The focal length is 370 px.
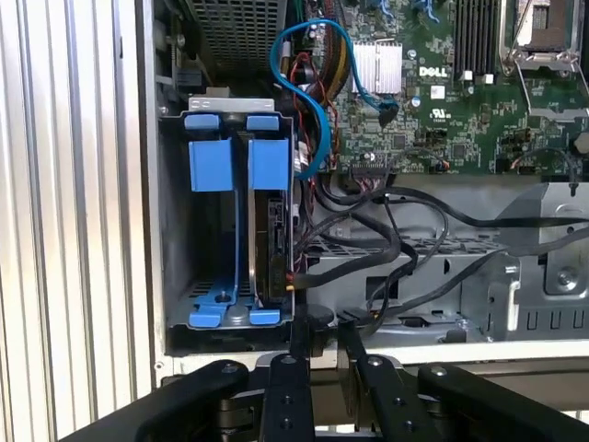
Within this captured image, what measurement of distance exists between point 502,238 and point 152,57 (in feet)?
0.960

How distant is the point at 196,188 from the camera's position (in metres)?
0.189

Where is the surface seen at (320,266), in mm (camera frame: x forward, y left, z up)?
(258, -19, -29)

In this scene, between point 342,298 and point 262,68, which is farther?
point 262,68

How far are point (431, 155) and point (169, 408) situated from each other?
316 mm

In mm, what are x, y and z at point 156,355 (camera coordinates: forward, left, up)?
(184, 69, -66)

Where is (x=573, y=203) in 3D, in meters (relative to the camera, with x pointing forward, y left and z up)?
(0.266, -0.207, 0.017)

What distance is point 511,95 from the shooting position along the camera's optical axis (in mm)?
339

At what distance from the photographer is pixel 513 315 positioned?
0.207 meters

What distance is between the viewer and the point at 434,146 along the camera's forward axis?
0.337 metres

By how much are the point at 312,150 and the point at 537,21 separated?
0.254 meters

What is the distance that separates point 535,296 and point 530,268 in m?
0.022

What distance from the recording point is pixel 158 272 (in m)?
0.183

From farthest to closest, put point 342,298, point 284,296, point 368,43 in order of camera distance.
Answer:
1. point 368,43
2. point 342,298
3. point 284,296

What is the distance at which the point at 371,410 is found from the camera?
86 millimetres

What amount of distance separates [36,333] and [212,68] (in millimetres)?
288

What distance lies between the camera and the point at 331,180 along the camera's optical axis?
33.7 centimetres

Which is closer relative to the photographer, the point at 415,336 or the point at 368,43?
the point at 415,336

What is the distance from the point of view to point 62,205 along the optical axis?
326 millimetres

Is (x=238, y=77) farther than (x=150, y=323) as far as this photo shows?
Yes

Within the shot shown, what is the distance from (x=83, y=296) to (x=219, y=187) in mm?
230

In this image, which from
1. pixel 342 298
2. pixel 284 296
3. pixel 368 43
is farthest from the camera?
pixel 368 43

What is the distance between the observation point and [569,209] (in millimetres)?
265
